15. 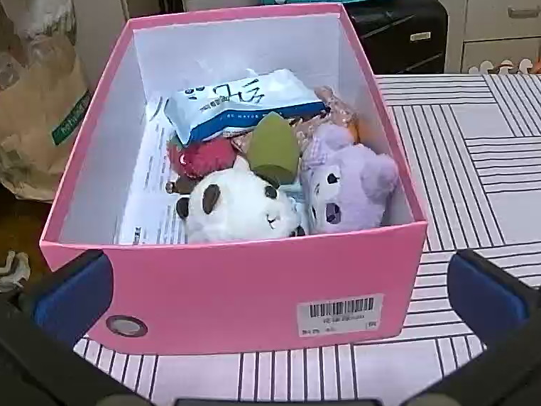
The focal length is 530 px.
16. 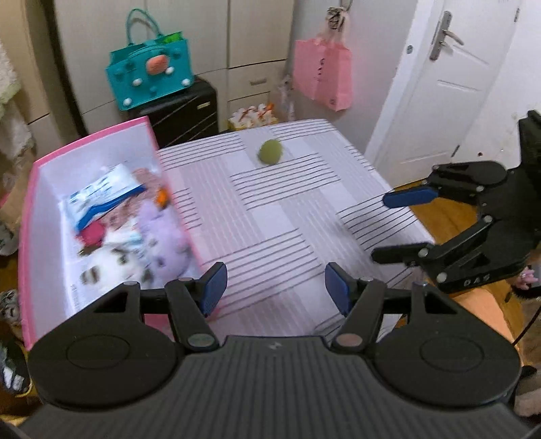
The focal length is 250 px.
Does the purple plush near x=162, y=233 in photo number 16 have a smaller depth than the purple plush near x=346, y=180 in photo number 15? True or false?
True.
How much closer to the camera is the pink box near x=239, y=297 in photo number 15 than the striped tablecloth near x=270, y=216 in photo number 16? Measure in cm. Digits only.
10.1
